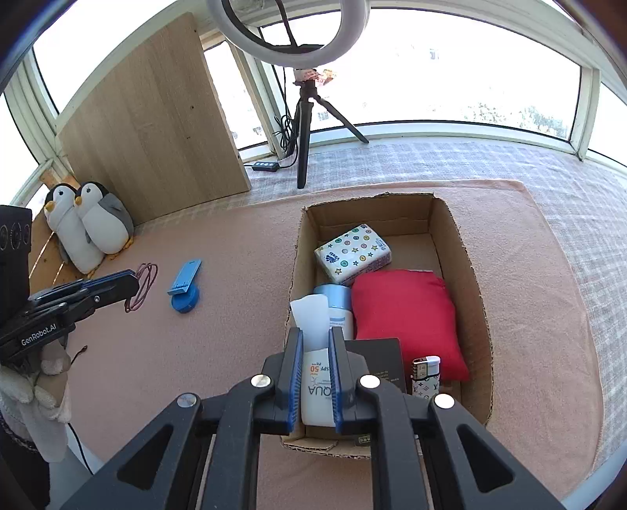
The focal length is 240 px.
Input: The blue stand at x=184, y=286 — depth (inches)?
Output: Roughly 13.0 inches from the viewpoint.
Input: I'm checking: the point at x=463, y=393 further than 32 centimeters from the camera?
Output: no
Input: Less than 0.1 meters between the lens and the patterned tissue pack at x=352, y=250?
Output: no
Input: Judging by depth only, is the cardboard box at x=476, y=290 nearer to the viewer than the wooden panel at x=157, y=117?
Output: yes
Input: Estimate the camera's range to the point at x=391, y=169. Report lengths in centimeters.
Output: It's roughly 40.0 centimeters from the lens.
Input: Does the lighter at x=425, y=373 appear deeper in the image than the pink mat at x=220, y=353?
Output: no
